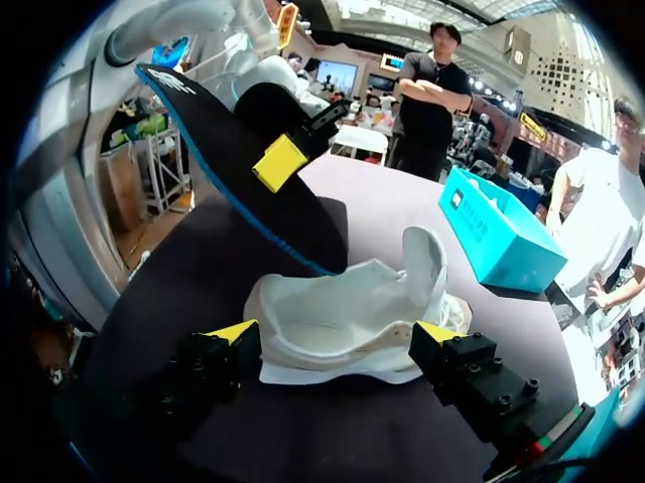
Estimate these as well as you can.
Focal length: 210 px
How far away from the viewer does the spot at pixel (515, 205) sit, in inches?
about 21.8 inches
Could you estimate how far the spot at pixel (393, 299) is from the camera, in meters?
about 0.207 meters
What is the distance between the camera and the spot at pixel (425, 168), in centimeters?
about 123.9 centimeters
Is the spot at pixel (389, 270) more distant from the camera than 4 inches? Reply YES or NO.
YES
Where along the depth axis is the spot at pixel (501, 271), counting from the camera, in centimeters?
about 34.6 centimeters
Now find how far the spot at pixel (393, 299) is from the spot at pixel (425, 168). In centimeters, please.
about 129.3 centimeters
